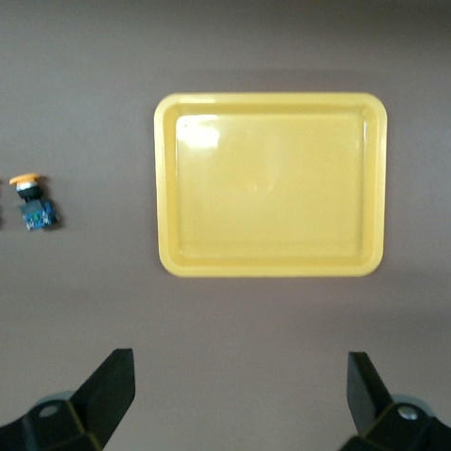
The yellow tray seen at (271, 104) measures 33.5 cm across.
The 3D distance between the yellow tray seen at (271, 104) and the yellow buttons seen at (34, 201) comes to 37.6 cm.
